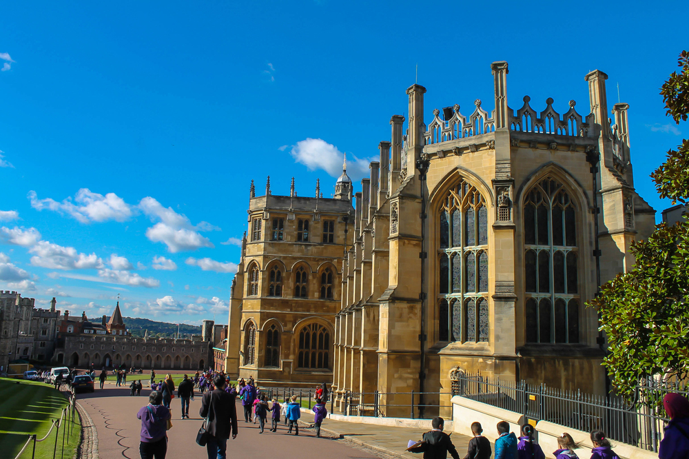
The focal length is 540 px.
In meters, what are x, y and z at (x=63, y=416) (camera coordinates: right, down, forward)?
(-5.85, 3.89, 11.16)

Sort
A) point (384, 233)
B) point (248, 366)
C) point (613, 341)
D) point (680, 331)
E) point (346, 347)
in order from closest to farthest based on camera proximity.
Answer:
point (680, 331) < point (613, 341) < point (384, 233) < point (346, 347) < point (248, 366)

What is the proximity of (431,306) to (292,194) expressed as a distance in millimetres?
21443

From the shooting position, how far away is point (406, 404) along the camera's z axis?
18844 millimetres

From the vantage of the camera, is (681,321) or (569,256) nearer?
(681,321)

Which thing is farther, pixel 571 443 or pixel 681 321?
pixel 681 321

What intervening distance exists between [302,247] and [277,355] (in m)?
7.69

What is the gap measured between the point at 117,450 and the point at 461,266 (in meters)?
12.4

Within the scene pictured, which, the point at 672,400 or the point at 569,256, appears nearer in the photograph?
the point at 672,400

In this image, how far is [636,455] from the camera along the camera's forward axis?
28.2ft

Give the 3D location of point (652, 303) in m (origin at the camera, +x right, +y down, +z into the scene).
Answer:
(5.52, 1.33, 9.62)

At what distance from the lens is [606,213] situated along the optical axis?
59.9ft

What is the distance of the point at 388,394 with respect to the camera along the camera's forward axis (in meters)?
18.6

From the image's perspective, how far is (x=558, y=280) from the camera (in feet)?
60.6

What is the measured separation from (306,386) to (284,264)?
8.42 m

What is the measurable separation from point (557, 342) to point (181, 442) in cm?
1239

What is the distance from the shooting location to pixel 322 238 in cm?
3891

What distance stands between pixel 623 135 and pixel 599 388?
10.3 metres

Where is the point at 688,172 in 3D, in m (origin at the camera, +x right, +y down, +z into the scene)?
(5.93, -0.98, 9.24)

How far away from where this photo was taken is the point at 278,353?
36.6 m

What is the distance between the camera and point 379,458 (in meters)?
11.4

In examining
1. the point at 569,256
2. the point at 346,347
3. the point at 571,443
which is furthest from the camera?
the point at 346,347

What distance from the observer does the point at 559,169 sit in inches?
734
